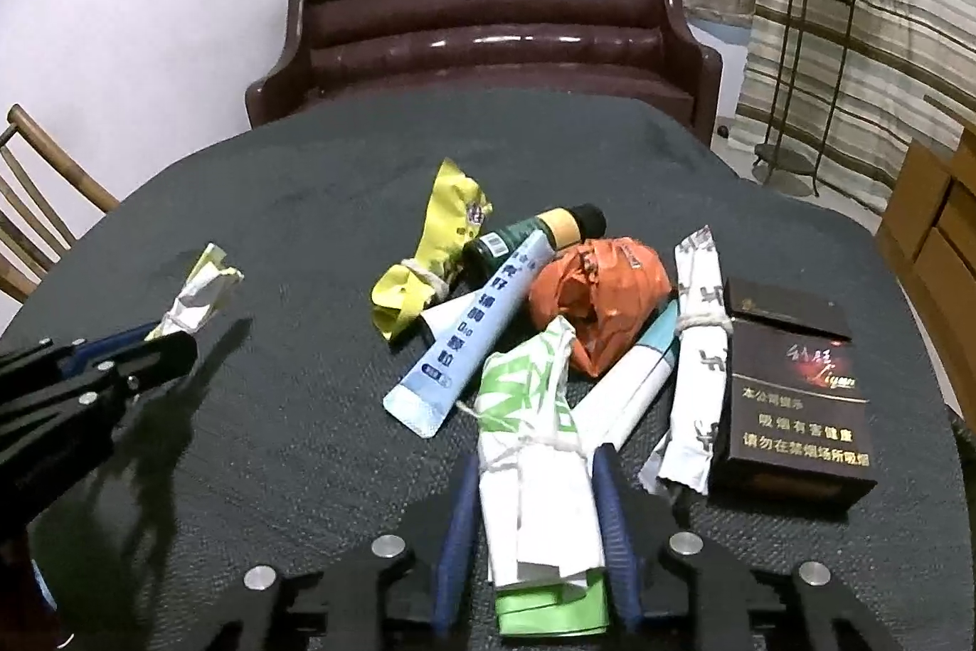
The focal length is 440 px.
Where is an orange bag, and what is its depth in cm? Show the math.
Pixel: (606, 284)
Opposite edges: (559, 254), (638, 333)
Size in the image = sqrt((638 - 559)**2 + (333 - 254)**2) = 112 px
Actual size ~ 3.8 cm
Depth = focal length * actual size / size in the image = 440 * 3.8 / 112 = 14.9 cm
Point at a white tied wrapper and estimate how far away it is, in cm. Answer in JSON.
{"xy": [681, 457], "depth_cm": 10.7}
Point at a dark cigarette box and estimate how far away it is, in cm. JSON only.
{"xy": [792, 435], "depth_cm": 11.2}
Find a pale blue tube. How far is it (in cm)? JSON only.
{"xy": [436, 380], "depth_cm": 14.6}
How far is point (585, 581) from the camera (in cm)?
9.1
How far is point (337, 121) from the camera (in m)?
0.41
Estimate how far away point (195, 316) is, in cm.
14.7
